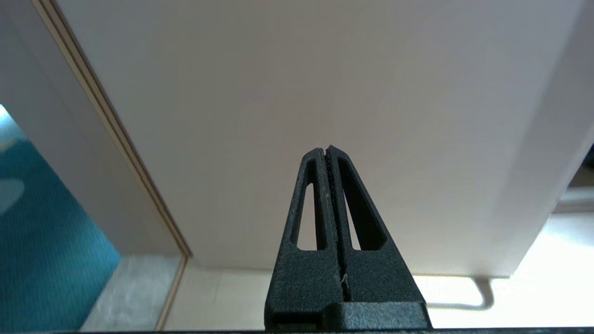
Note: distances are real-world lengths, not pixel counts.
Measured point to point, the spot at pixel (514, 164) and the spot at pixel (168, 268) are 1019 millimeters apart.
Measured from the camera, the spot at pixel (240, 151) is 678 millimeters away.
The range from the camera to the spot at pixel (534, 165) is 613 millimeters.
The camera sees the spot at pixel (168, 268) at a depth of 1008 millimeters.
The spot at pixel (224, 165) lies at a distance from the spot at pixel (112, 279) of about 648 millimeters.
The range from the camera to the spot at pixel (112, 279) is 1002 millimeters.
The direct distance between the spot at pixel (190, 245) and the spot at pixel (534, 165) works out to 912 millimeters.
